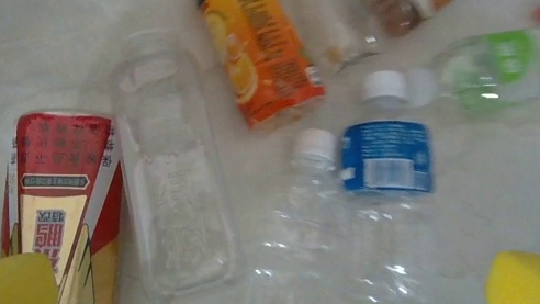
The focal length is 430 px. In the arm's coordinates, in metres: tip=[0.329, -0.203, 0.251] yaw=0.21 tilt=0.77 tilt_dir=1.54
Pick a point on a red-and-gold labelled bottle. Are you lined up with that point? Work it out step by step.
Red-and-gold labelled bottle: at (59, 233)
Spot straight below the gripper: (207, 255)
Error right in the image ~ -0.078 m
Error up in the image ~ 0.012 m
Image right, in the arm's axes = (cos(yaw), sin(yaw)) = (cos(0.21), sin(0.21)) = (0.978, 0.208)
Image up, in the arm's axes = (-sin(yaw), cos(yaw)) = (-0.208, 0.978)
Move = error right * image right + error up * image up = -0.078 * (0.978, 0.208) + 0.012 * (-0.208, 0.978) = (-0.079, -0.004) m
New position = tip + move = (0.329, -0.203) + (-0.079, -0.004) = (0.250, -0.207) m
Distance to move = sqrt((-0.079)**2 + (-0.004)**2) = 0.079 m
Lined up (within 0.02 m)? 0.079 >= 0.02, so no
